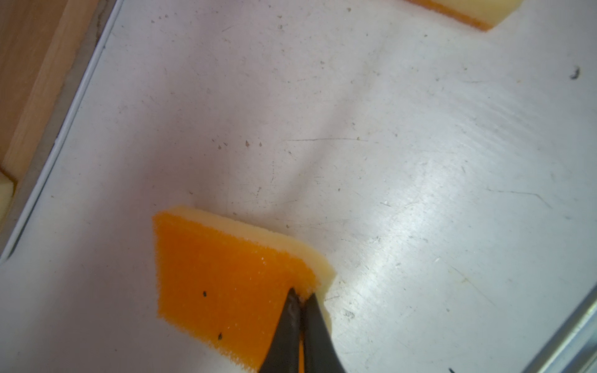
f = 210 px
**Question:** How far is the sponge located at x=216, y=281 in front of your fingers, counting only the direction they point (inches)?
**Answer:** 0.8in.

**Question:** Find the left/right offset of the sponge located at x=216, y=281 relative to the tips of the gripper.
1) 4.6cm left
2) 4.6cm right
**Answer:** 1) 4.6cm left

